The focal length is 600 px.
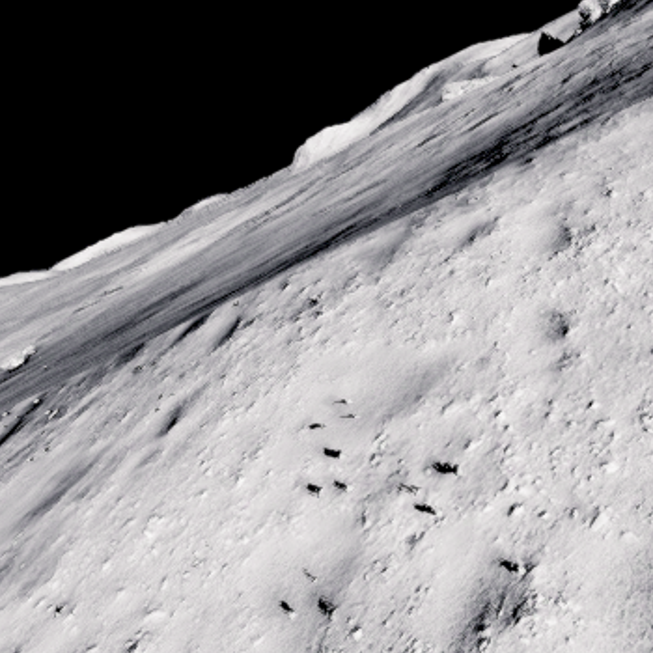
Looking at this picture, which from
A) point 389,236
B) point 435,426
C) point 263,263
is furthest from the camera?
point 263,263

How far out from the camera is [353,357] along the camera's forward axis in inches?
238

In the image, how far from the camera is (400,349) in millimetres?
5775

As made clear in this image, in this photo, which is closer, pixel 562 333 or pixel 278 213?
pixel 562 333

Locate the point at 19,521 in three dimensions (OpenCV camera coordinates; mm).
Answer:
(-3128, 1961, 7152)

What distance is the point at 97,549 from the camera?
5809 mm

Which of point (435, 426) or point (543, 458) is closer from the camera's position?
point (543, 458)

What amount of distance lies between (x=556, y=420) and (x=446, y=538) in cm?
112

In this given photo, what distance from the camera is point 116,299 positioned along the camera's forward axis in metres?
21.7

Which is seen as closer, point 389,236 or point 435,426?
point 435,426

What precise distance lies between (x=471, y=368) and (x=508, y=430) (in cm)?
80

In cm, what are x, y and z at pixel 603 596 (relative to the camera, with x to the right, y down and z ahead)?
(148, 141, 319)

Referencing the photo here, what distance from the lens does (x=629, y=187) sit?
236 inches

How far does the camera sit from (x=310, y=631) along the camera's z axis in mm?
4083

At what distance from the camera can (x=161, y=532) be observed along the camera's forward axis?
5460 millimetres

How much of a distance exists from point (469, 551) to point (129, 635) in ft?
8.34

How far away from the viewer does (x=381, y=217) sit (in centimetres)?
1042

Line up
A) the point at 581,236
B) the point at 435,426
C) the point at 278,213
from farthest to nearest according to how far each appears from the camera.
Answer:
the point at 278,213
the point at 581,236
the point at 435,426

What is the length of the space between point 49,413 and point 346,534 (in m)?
6.22

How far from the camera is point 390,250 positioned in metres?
7.35

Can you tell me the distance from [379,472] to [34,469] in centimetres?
506

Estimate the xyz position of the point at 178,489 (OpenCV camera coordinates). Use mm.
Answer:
(-1253, 1390, 5780)

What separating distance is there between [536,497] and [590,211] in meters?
3.48
